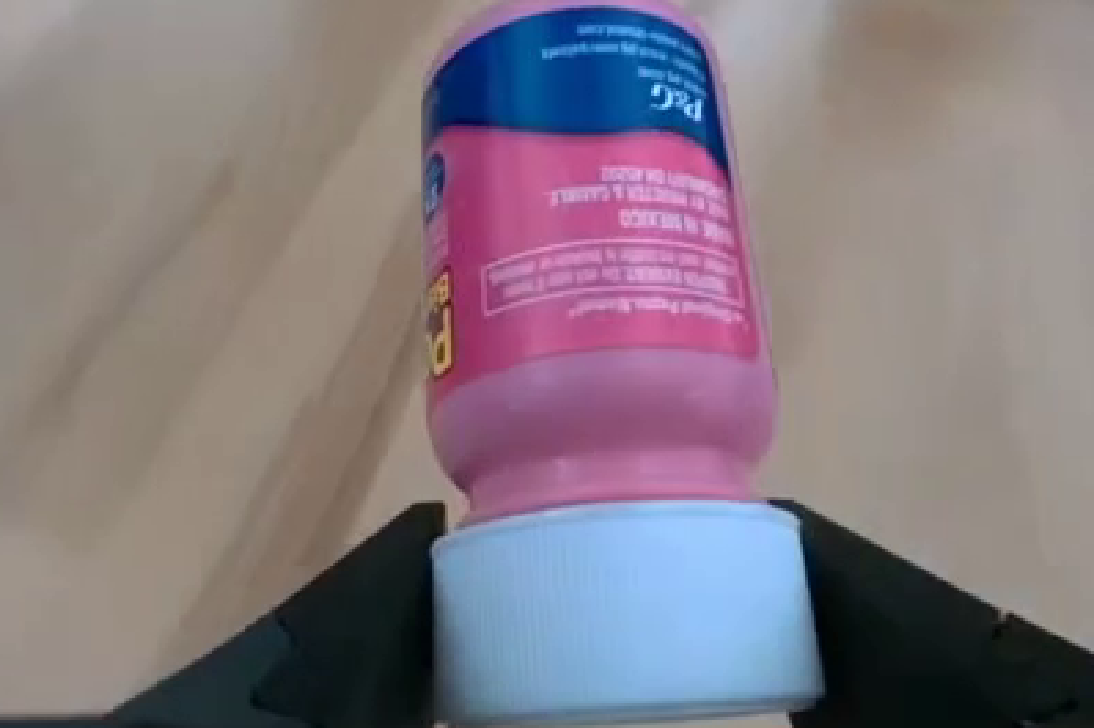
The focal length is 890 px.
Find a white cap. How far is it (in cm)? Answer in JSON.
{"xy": [622, 608], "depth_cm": 7.3}
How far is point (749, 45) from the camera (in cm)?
32.8
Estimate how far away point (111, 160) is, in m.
0.235
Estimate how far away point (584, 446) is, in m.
0.081
